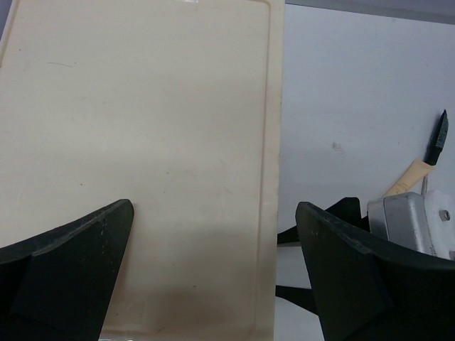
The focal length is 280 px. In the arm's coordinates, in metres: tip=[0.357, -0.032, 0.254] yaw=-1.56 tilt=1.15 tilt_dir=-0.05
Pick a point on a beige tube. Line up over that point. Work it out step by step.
Beige tube: at (419, 168)
Going straight down, the gripper lands at: (214, 207)
Gap right in the picture ≈ 0.334 m
Gap up in the picture ≈ 0.098 m
Picture right, in the arm's axes = (cos(yaw), sin(yaw)) = (cos(-1.56), sin(-1.56)) = (0.011, -1.000)
Picture up, in the arm's axes = (-sin(yaw), cos(yaw)) = (1.000, 0.011)
Move = gap right × picture right + gap up × picture up = 0.334 × (0.011, -1.000) + 0.098 × (1.000, 0.011) = (0.102, -0.333) m
Goal = tip + move = (0.357, -0.032) + (0.102, -0.333) = (0.459, -0.365) m
Length of the move = √(0.102² + (-0.333)²) = 0.348 m
Lined up before the move (within 0.02 m)? 0.348 ≥ 0.02, so no
